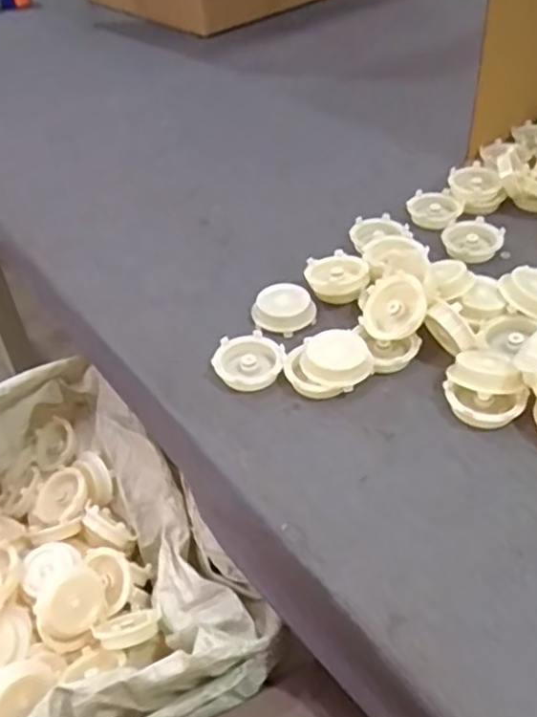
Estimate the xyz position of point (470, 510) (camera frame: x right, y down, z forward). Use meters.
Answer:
(0.137, 0.103, 0.442)

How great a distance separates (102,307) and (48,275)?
0.251 feet

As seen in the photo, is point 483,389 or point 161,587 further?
point 161,587

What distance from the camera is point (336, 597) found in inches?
15.79

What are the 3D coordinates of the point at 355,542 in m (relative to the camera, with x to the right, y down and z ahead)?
(0.058, 0.122, 0.430)

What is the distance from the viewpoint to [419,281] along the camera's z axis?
549 millimetres

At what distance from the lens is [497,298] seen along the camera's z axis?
0.57m

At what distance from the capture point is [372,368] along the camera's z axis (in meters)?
0.52

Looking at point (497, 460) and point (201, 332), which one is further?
point (201, 332)

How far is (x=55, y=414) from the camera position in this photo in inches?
29.38

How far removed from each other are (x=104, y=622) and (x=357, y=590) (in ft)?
0.89

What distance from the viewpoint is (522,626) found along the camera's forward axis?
386mm

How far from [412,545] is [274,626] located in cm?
13.8

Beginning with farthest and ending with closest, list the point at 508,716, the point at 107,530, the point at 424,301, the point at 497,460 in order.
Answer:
the point at 107,530 > the point at 424,301 > the point at 497,460 > the point at 508,716

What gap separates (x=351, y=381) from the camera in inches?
20.30

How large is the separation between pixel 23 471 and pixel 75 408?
0.09 meters

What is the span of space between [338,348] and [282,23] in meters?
1.01

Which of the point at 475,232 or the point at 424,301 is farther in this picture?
the point at 475,232

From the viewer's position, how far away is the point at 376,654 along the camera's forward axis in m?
0.38

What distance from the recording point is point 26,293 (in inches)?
64.67

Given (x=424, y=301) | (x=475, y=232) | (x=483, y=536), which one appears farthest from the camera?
(x=475, y=232)

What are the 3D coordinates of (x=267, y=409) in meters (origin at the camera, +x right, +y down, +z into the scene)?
(-0.001, 0.041, 0.517)

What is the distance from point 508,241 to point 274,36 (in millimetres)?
803
